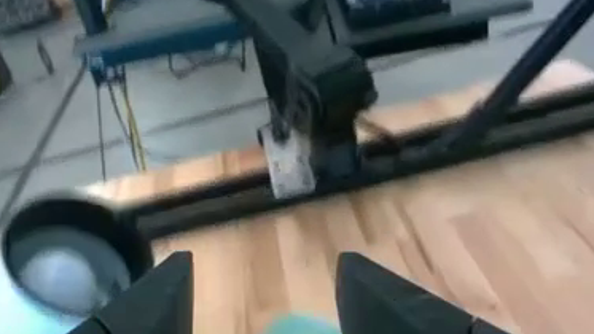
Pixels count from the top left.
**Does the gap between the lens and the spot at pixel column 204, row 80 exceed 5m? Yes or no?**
no

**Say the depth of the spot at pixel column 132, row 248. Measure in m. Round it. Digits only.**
0.39

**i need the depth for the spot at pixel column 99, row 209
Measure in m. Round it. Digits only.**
0.39

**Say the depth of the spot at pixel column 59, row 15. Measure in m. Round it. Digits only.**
4.33

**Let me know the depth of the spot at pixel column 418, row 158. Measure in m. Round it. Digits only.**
0.62

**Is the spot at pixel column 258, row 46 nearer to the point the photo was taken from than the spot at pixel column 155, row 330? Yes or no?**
no

